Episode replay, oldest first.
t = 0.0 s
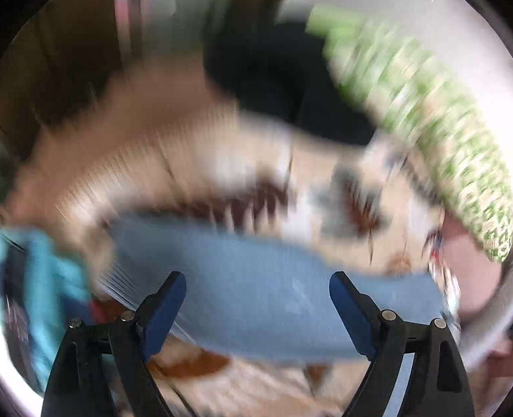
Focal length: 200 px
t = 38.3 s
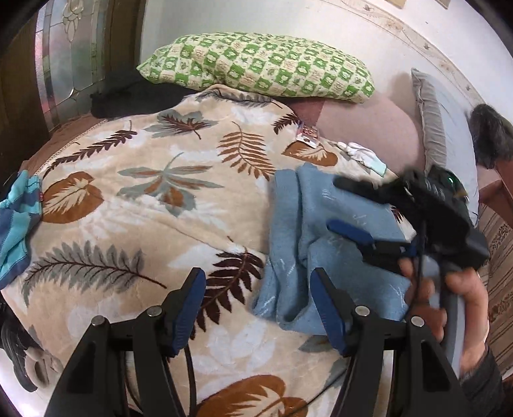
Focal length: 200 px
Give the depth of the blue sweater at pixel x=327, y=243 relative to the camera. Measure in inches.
10.3

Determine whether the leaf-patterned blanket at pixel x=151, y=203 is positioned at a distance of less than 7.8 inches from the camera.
No.

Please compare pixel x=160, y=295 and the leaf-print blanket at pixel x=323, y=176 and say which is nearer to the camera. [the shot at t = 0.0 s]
pixel x=160, y=295

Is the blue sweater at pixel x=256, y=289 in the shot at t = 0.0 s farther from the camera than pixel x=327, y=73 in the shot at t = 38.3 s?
No.

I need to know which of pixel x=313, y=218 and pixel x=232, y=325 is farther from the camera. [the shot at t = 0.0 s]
pixel x=313, y=218

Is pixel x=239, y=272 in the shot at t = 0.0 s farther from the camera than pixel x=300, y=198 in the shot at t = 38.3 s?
No.

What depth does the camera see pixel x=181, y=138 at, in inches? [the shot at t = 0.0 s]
8.8

